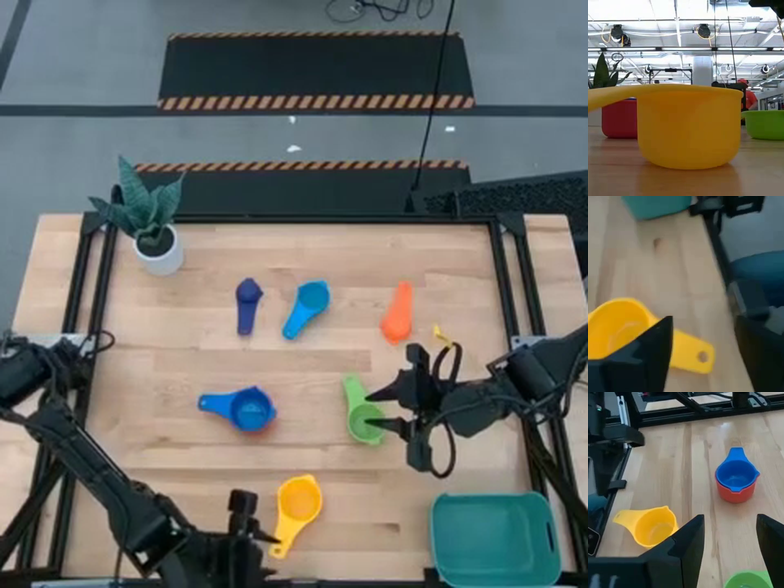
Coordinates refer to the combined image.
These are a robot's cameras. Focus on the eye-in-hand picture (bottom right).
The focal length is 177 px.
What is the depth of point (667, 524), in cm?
33.9
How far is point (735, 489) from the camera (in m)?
0.33
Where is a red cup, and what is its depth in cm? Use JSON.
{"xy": [735, 495], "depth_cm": 34.3}
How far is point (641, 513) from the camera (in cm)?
31.0
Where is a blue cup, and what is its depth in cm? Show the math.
Position in the image: (736, 473)
Edges: (719, 481), (749, 461)
Size in the image = sqrt((749 - 719)^2 + (481 - 461)^2) = 36 px
Real size: about 7.6 cm
Depth = focal length * real size / size in the image = 177 * 7.6 / 36 = 37.4 cm
